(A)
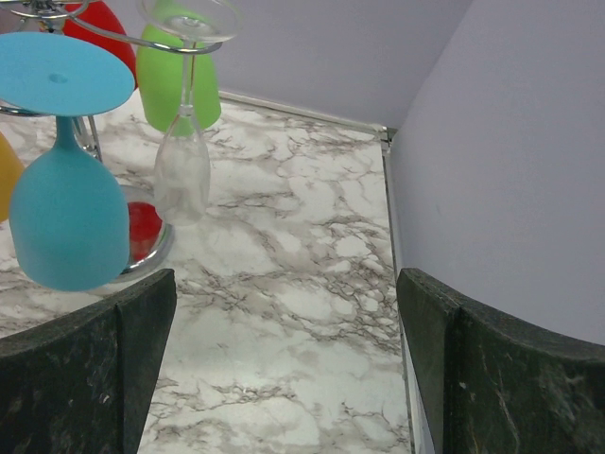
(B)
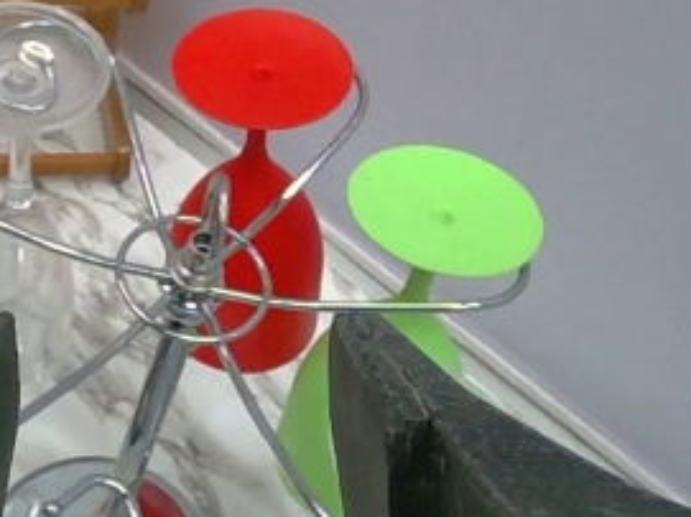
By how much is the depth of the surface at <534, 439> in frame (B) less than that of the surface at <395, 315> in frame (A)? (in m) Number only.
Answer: 0.45
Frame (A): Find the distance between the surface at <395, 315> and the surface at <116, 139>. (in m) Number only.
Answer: 0.52
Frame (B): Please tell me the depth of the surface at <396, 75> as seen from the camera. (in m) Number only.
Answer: 0.72
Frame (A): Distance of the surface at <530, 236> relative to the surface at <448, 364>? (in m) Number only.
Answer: 0.35
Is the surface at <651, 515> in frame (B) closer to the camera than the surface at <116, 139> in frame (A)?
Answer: yes
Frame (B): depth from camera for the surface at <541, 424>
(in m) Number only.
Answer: 0.78
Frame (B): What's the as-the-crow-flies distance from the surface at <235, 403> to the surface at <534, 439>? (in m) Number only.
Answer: 0.62
